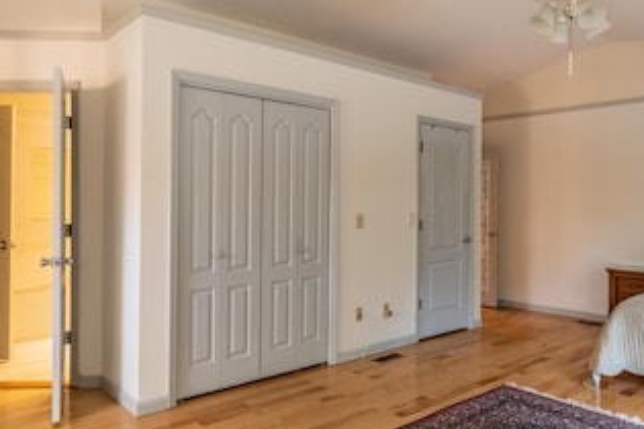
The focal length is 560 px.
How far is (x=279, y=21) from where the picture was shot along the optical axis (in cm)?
485

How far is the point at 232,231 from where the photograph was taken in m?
4.09

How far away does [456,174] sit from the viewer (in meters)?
5.63

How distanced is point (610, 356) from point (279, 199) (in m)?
2.69

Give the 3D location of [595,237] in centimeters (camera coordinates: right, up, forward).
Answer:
(317, -27, 606)

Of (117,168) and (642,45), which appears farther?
(642,45)

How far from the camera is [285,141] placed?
432cm

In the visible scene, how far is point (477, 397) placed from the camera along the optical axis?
146 inches

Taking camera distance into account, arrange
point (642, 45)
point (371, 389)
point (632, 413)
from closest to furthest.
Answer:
point (632, 413) → point (371, 389) → point (642, 45)

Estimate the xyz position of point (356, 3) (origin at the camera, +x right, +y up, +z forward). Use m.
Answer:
(0.32, 1.75, 4.60)

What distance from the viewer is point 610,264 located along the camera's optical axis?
19.4 feet

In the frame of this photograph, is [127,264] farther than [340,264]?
No

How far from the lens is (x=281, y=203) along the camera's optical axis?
14.2ft

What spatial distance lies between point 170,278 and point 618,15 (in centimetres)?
417

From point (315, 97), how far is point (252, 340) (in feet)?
6.26

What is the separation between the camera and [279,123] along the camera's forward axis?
429 cm

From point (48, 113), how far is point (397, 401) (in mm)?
4220

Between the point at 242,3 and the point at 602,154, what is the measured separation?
4.20m

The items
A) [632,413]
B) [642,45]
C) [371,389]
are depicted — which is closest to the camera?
[632,413]

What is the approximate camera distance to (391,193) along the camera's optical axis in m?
5.03

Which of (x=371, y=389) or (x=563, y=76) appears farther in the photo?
(x=563, y=76)

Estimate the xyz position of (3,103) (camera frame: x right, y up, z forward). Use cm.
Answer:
(-261, 94, 514)

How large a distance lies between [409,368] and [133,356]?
6.70ft
